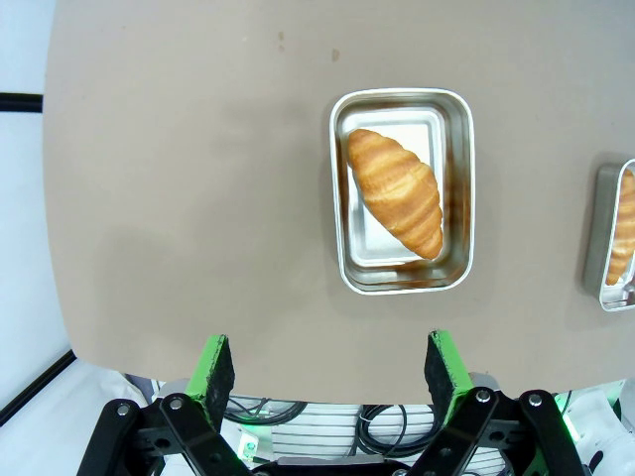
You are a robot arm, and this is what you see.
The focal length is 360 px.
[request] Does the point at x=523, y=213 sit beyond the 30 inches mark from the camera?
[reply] No
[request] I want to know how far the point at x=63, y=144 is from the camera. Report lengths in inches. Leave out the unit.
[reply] 14.1
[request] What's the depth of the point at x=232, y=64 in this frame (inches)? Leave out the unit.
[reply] 13.0
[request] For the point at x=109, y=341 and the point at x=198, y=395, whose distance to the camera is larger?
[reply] point at x=109, y=341
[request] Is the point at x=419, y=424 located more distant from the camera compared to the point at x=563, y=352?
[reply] Yes
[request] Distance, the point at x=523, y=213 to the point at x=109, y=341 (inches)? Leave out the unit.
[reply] 21.7
